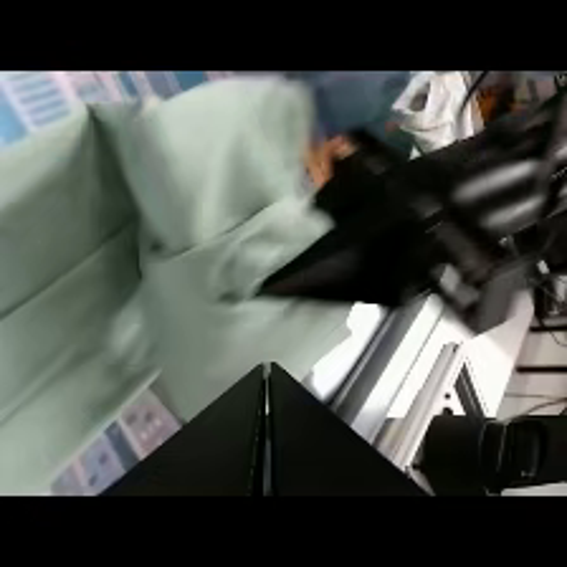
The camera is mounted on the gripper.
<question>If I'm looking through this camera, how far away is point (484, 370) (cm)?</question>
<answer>I'd say 96.7 centimeters.</answer>
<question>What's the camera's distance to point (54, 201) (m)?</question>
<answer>Somewhere near 0.385 meters.</answer>
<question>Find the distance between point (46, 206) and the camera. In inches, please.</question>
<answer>Maybe 15.0 inches.</answer>
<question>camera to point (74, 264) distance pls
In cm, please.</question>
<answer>About 41.1 centimeters.</answer>
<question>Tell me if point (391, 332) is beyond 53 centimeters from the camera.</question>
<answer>yes</answer>
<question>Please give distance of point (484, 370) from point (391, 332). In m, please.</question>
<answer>0.286 meters</answer>
